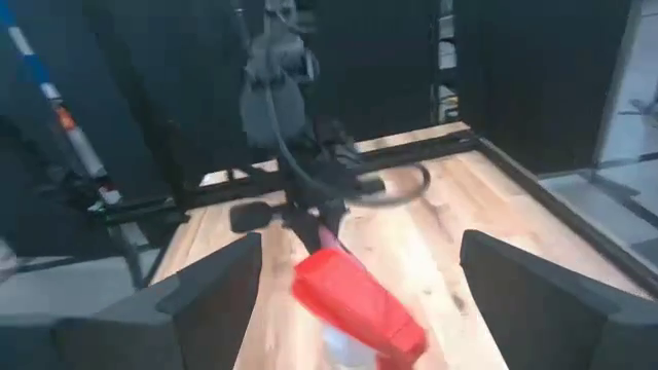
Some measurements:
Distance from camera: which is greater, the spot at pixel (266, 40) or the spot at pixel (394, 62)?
The spot at pixel (394, 62).
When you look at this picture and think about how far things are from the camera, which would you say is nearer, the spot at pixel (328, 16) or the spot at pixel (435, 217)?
The spot at pixel (435, 217).
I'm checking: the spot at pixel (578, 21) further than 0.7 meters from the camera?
Yes.
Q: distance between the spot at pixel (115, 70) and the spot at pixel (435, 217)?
0.66 meters.
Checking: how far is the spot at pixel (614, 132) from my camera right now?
2.05 meters.
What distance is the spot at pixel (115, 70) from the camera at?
0.63 meters.
